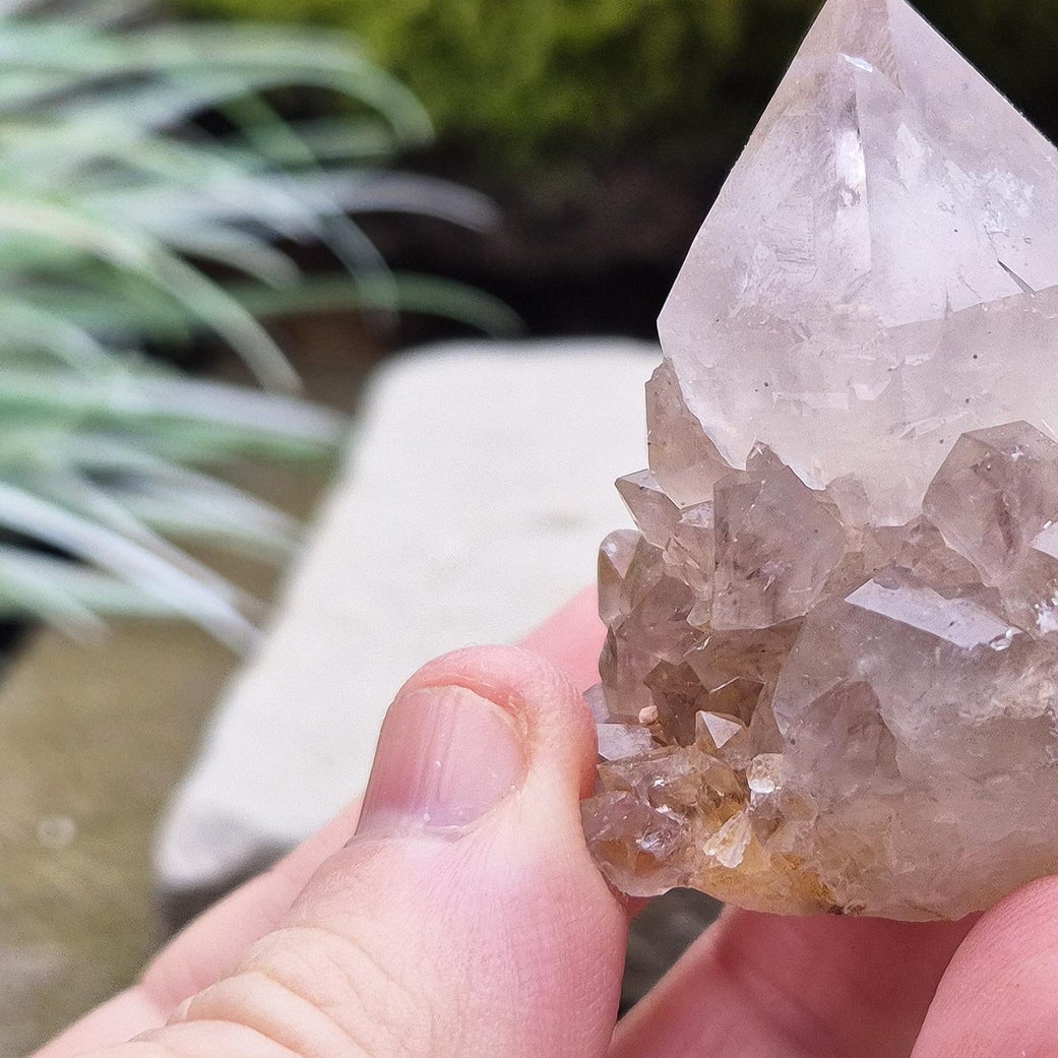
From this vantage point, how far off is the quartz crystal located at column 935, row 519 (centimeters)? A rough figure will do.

Approx. 16 cm.

